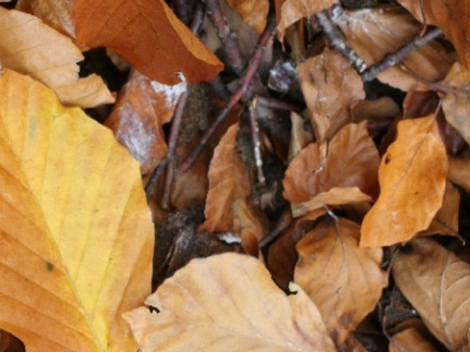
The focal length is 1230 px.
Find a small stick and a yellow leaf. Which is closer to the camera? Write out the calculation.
Small stick: at (236, 94), depth ≈ 30.7 cm
Yellow leaf: at (48, 225), depth ≈ 27.5 cm
Comparison: 27.5 < 30.7
Closer: yellow leaf
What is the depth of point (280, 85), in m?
0.314
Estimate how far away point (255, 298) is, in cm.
29.1
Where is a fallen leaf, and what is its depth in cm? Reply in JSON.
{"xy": [231, 341], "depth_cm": 28.8}
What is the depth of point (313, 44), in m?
0.314
